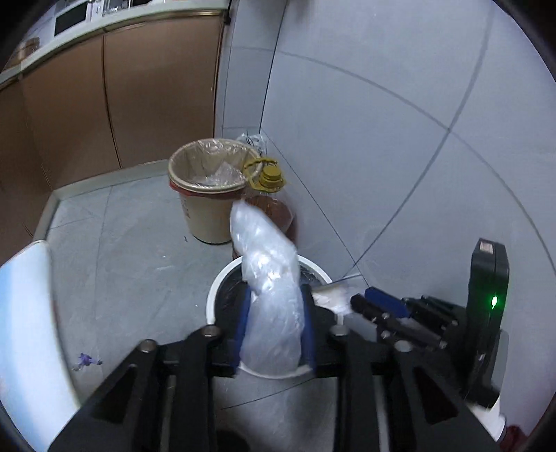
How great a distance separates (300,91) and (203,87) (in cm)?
45.7

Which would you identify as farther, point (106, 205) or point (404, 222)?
point (106, 205)

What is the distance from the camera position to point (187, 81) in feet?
2.010

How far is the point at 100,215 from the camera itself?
700mm

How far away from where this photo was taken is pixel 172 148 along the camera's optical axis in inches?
32.35

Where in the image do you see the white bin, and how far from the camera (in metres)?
[220,281], 0.373 metres

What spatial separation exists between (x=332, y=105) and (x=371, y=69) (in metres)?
0.127

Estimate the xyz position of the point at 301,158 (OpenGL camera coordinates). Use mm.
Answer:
(68, 196, -521)

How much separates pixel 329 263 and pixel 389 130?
32.8 cm

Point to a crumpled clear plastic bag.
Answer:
(268,275)

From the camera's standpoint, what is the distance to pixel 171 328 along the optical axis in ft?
1.721

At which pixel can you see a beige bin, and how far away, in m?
[209, 195], 0.523 m

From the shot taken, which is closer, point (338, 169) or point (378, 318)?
point (378, 318)

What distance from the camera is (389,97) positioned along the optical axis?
9.50 inches

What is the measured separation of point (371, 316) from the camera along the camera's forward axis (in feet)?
0.576

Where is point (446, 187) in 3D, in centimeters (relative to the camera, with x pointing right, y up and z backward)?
(21.8, 5.9, -20.2)

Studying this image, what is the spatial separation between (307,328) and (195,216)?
0.584m

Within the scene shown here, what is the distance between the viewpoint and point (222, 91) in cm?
60.8

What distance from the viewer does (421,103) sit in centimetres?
19.6
